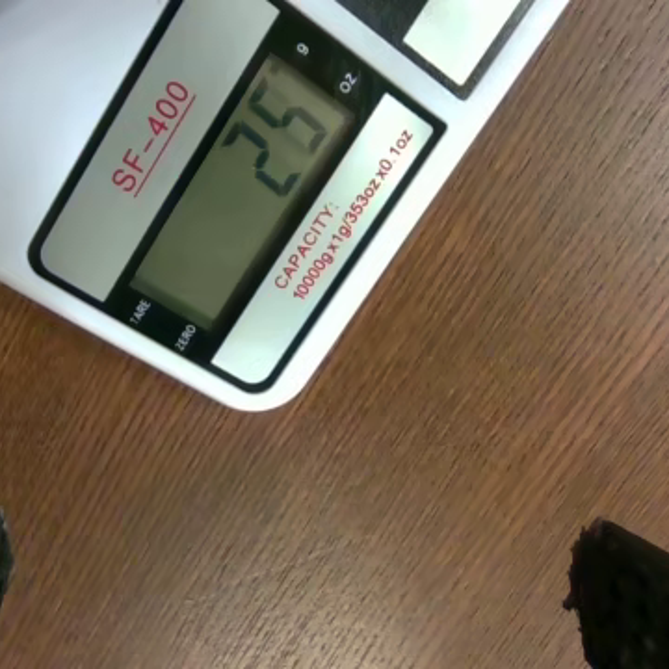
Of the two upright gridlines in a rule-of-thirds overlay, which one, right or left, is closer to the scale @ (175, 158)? Left.
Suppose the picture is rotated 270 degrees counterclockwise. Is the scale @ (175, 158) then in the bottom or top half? Top.
